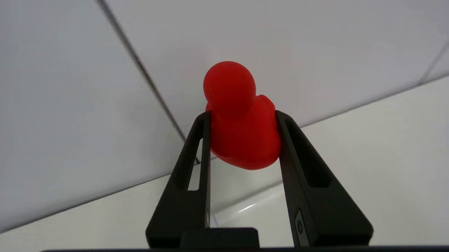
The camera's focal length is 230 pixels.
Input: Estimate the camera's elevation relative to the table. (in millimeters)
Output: 325 millimetres
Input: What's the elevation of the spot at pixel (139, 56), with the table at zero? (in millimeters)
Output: 210 millimetres
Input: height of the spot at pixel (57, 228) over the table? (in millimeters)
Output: 0 millimetres
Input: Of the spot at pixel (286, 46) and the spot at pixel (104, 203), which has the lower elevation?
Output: the spot at pixel (104, 203)
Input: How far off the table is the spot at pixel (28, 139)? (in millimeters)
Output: 157 millimetres
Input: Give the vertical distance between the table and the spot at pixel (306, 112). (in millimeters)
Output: 31 millimetres
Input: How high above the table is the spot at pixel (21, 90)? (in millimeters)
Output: 214 millimetres
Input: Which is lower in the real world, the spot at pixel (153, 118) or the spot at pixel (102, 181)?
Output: the spot at pixel (102, 181)
